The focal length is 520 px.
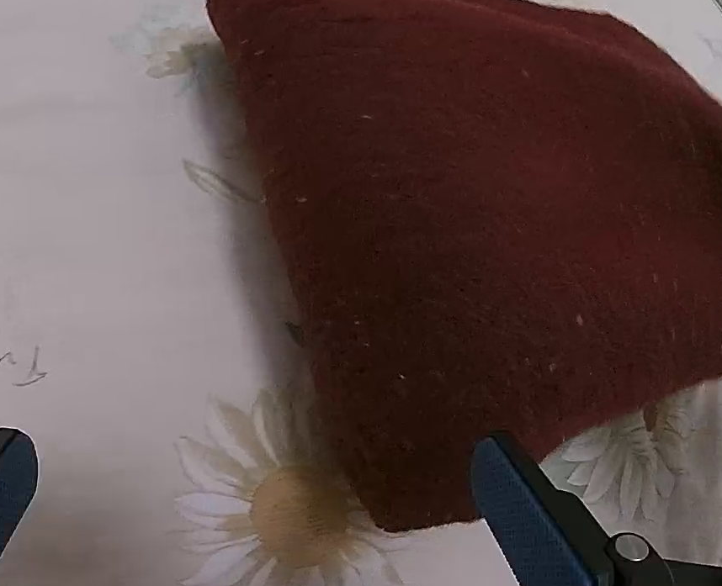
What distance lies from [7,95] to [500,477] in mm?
256

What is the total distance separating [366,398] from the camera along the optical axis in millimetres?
155

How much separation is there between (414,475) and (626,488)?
7.00 inches

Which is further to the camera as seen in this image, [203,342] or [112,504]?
[203,342]

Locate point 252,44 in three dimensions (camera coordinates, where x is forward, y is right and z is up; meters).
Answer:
(0.187, -0.040, 0.100)

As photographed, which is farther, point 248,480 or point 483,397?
point 248,480

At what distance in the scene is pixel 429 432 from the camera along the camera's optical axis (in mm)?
150

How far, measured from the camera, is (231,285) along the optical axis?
0.680 ft

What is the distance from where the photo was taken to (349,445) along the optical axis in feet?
0.524

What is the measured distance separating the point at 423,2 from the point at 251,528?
22.8 centimetres

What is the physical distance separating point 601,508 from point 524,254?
0.170m

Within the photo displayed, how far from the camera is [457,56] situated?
0.622 feet

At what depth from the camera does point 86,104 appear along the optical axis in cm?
20.7

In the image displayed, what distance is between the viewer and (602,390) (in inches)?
6.49

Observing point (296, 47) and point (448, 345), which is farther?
point (296, 47)

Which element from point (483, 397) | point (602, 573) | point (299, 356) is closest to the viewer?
point (602, 573)

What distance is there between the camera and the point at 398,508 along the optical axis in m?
0.157

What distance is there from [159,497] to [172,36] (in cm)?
22.0

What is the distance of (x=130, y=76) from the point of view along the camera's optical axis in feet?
0.715

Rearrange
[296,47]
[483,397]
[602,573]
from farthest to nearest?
[296,47] > [483,397] > [602,573]

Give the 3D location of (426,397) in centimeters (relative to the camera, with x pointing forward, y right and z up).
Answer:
(15.1, 2.0, -3.1)

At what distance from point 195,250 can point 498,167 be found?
0.407 feet

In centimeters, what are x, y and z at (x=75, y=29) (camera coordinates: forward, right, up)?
(21.4, -14.2, 13.9)
